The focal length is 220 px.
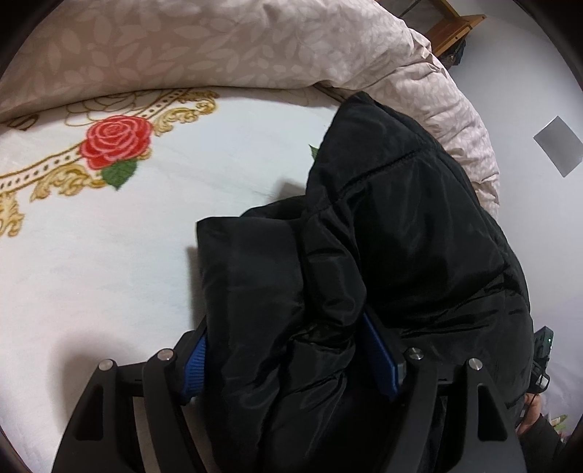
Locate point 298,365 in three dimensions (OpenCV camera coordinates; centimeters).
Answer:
(0.4, 4.7, 8.2)

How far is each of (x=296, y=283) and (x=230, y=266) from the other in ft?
0.091

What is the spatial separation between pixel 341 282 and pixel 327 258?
0.038 ft

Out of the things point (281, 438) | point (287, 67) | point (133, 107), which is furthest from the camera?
point (287, 67)

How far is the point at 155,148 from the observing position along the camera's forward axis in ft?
0.424

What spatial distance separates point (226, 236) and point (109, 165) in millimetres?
106

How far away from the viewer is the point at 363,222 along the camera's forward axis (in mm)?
95

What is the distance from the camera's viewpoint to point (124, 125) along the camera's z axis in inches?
4.80

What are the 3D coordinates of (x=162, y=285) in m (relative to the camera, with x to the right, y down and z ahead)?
(-0.064, 0.018, 0.100)

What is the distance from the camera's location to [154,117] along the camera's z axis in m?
0.140

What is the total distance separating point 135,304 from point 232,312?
5.3 centimetres

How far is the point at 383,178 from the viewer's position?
0.093 m

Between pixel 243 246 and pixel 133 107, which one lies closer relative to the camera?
pixel 243 246

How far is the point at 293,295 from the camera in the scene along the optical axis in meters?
0.089

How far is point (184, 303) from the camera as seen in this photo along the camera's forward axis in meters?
0.102

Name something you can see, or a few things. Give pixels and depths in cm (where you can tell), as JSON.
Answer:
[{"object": "puffy black quilted jacket", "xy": [401, 255], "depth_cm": 9.3}, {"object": "pink duvet", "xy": [219, 44]}]

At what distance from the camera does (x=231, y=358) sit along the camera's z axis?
0.077 metres

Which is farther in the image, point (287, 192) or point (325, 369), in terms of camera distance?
point (287, 192)
